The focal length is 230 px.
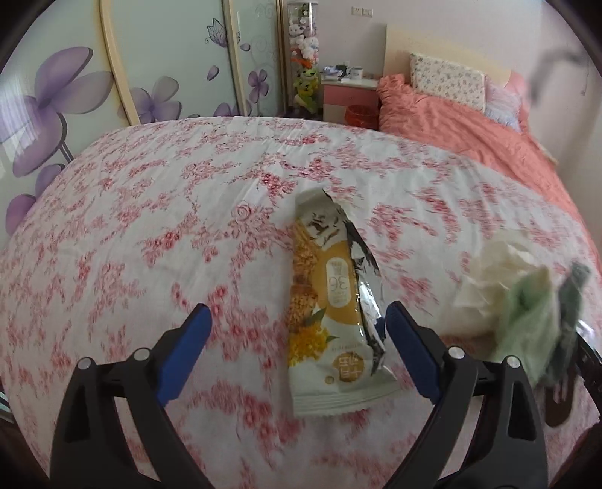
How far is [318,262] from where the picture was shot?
141 mm

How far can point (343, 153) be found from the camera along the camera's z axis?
242mm

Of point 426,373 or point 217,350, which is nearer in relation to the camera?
point 426,373

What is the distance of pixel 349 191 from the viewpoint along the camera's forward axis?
0.202 m

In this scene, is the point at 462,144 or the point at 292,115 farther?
the point at 292,115

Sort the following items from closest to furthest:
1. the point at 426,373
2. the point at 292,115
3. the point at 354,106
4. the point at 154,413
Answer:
the point at 154,413 → the point at 426,373 → the point at 354,106 → the point at 292,115

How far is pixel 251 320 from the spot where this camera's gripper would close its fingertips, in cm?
3.2

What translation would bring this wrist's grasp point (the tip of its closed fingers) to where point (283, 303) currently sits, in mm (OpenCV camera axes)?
(-10, 1, 10)

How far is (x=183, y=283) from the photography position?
14.9 centimetres

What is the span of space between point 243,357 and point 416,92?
184.0 cm

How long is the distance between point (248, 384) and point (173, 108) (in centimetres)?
107.7

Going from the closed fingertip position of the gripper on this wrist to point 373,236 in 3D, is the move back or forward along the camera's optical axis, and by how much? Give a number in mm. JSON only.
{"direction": "forward", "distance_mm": 40}

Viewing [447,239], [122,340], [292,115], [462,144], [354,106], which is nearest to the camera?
[122,340]

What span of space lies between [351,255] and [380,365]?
68mm

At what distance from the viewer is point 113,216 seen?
19.8cm

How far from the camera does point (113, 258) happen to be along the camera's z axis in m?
0.163

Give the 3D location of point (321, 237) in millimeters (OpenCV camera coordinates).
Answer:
(14, -6, 152)

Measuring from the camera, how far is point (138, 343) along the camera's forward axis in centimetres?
12.0

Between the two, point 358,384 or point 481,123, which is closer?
point 358,384

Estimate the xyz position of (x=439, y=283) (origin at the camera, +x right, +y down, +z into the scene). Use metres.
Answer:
(0.101, 0.027, 0.144)

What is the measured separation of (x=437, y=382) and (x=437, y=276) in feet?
0.348

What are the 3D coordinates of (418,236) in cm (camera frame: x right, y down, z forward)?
(9.6, -0.8, 17.0)

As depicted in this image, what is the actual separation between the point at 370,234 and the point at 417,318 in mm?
72

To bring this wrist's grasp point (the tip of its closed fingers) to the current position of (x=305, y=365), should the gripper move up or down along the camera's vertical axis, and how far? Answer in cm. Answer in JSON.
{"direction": "down", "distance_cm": 2.6}

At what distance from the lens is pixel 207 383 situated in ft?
0.359

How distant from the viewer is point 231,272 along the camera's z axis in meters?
0.155

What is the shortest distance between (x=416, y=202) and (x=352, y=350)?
152 millimetres
